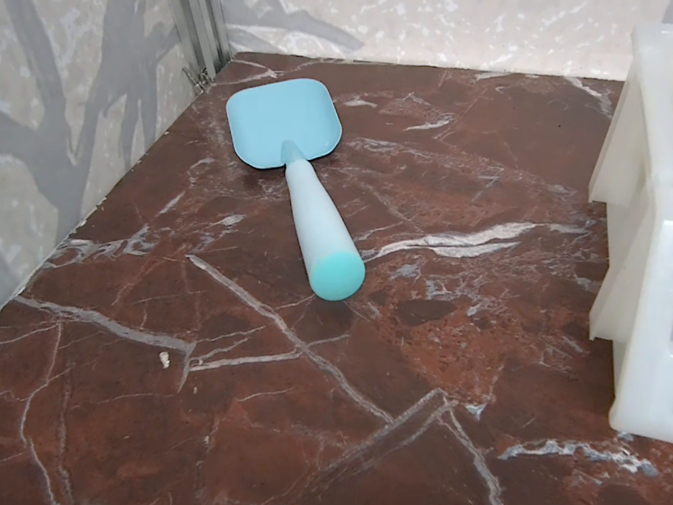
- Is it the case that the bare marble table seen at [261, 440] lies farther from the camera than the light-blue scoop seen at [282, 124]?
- no
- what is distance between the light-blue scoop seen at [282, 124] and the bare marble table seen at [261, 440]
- 19.8 cm or so.
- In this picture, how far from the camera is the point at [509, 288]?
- Somewhere near 23.3 cm.
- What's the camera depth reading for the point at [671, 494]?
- I'd estimate 16.5 cm.
